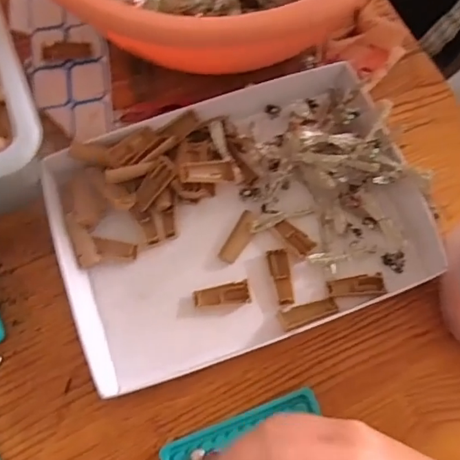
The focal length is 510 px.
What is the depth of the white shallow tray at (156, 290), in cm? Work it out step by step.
Endpoints: (68, 303), (415, 182)
Actual size ≈ 32.2 cm
Size in the image = sqrt((415 - 68)^2 + (303 - 182)^2) = 367 px
Distance from the camera = focal length * actual size / size in the image = 510 * 32.2 / 367 = 44.7 cm
